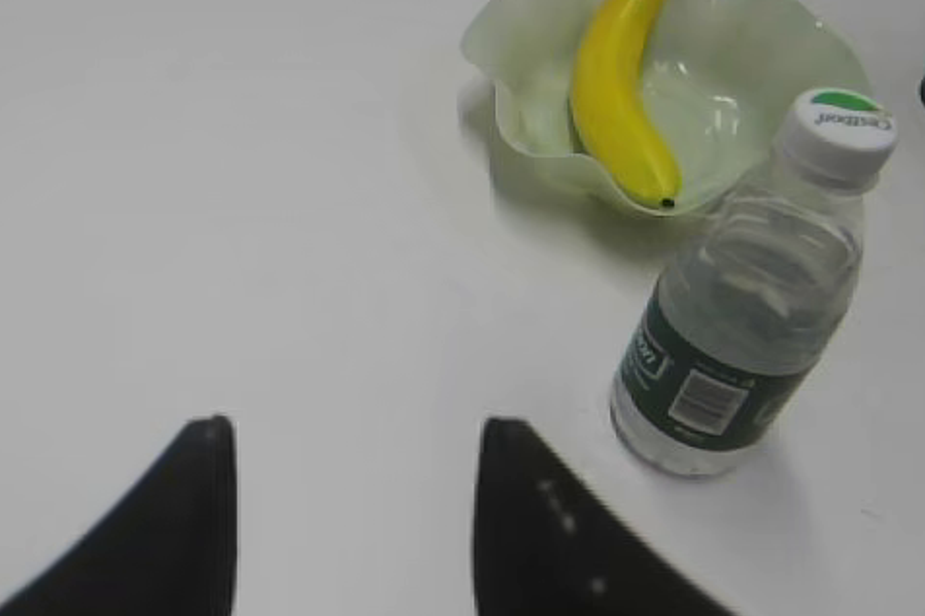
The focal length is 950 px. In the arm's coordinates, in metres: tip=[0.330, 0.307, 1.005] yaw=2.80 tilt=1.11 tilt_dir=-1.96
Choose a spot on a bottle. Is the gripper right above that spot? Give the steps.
Bottle: at (735, 315)
Spot straight below the gripper: below the image
Gap right in the image ≈ 0.147 m
Gap up in the image ≈ 0.147 m
Image right, in the arm's axes = (cos(yaw), sin(yaw)) = (cos(2.80), sin(2.80)) = (-0.942, 0.335)
Image up, in the arm's axes = (-sin(yaw), cos(yaw)) = (-0.335, -0.942)
Move = gap right × image right + gap up × image up = 0.147 × (-0.942, 0.335) + 0.147 × (-0.335, -0.942) = (-0.188, -0.089) m
Goal = tip + move = (0.330, 0.307) + (-0.188, -0.089) = (0.142, 0.218) m
Length of the move = √((-0.188)² + (-0.089)²) = 0.208 m
Lined up (within 0.02 m)? 0.208 ≥ 0.02, so no
